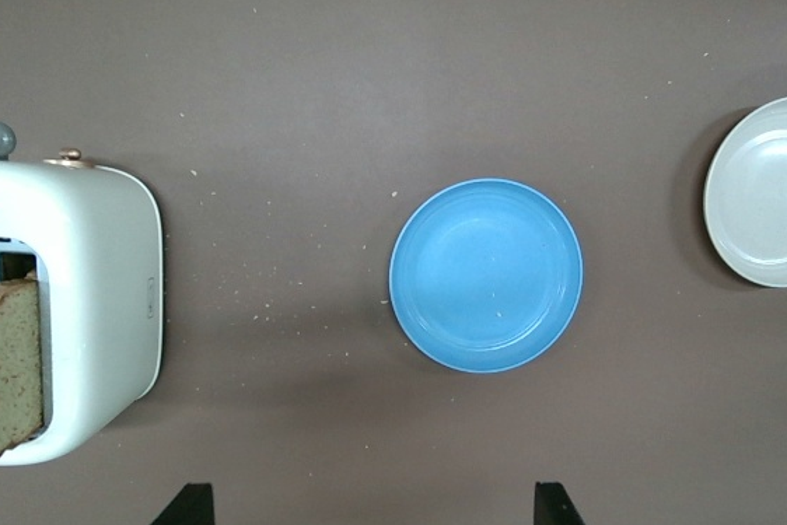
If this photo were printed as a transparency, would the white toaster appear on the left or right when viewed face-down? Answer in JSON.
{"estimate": "right"}

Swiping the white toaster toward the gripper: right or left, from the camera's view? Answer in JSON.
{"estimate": "right"}

